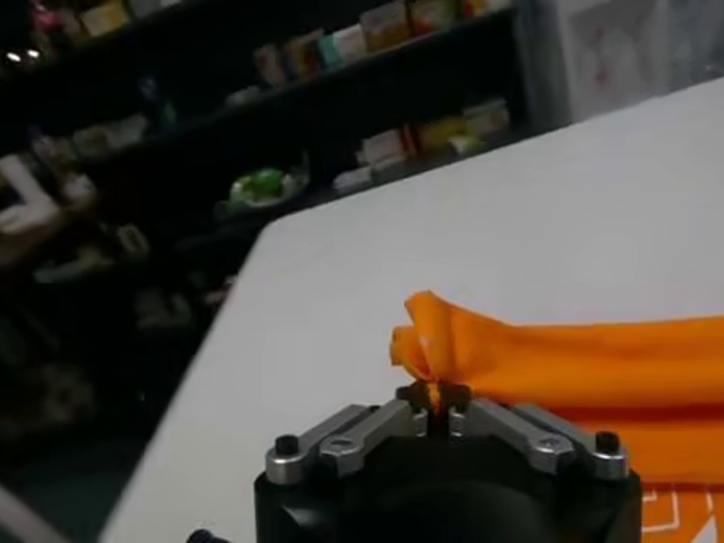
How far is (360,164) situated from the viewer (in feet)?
5.862

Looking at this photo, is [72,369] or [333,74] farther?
[72,369]

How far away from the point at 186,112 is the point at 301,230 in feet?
4.691

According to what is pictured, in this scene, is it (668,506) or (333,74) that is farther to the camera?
(333,74)

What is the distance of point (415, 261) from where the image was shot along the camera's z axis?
46.6cm

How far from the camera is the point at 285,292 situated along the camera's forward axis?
514 mm

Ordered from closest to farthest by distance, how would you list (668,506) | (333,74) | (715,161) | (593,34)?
(668,506) → (715,161) → (593,34) → (333,74)

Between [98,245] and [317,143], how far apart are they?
3.168ft

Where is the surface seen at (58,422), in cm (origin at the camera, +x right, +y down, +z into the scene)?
(-105.6, 52.8, 178.1)

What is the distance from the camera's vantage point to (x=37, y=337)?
2.283m

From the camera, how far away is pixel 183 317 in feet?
6.946

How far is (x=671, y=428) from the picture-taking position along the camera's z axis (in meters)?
0.241

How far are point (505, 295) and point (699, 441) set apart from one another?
0.171 meters

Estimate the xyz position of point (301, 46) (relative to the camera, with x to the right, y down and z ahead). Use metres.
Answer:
(-0.199, -0.748, 1.641)

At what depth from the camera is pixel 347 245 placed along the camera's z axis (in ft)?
1.800

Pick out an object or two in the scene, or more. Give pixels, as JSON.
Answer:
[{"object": "orange cloth", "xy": [434, 346]}]

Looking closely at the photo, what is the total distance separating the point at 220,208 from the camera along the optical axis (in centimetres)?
179.6

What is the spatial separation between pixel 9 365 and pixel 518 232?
261.7 cm
